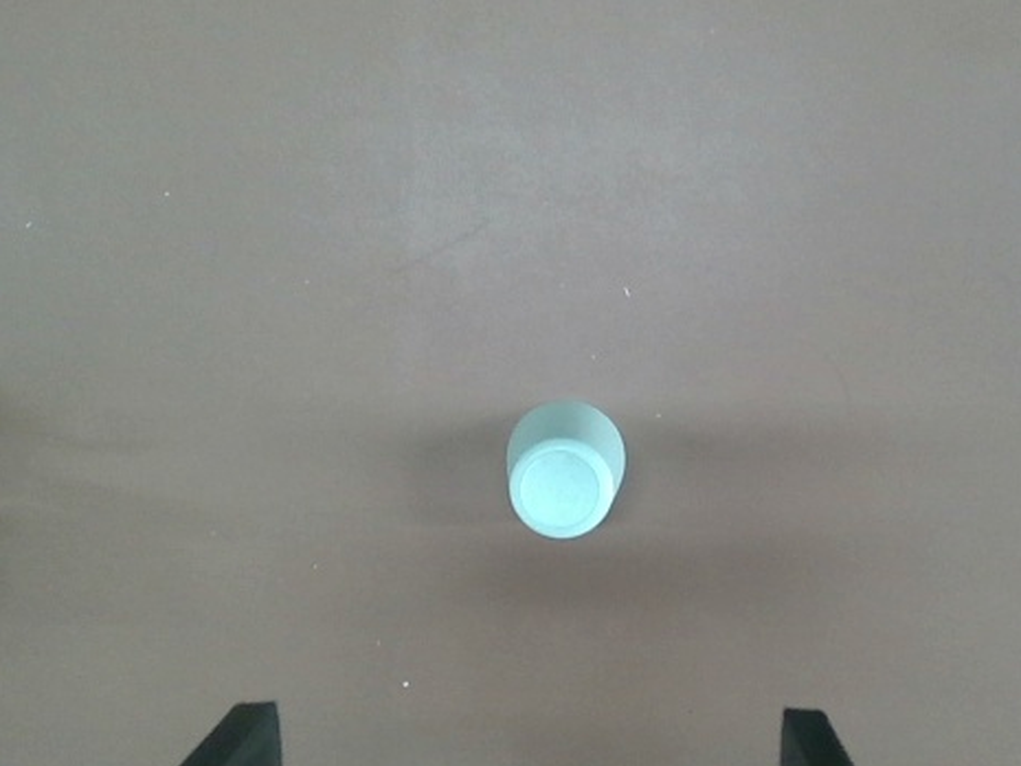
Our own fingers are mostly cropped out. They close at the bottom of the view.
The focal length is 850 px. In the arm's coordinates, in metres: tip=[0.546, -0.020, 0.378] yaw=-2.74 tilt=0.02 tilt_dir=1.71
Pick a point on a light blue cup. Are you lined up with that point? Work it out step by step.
Light blue cup: pixel (563, 448)
Where the gripper would land: (573, 459)
Offset right in the image ≈ -0.005 m
Offset up in the image ≈ 0.005 m
Image right, in the arm's axes = (cos(yaw), sin(yaw)) = (cos(-2.74), sin(-2.74)) = (-0.920, -0.391)
Image up, in the arm's axes = (-sin(yaw), cos(yaw)) = (0.391, -0.920)
Move = offset right · image right + offset up · image up = -0.005 · (-0.920, -0.391) + 0.005 · (0.391, -0.920) = (0.007, -0.003) m
New position = tip + move = (0.546, -0.020) + (0.007, -0.003) = (0.553, -0.023) m
Length of the move = √(0.007² + (-0.003)²) = 0.008 m
Lined up (within 0.02 m)? 0.008 < 0.02, so yes
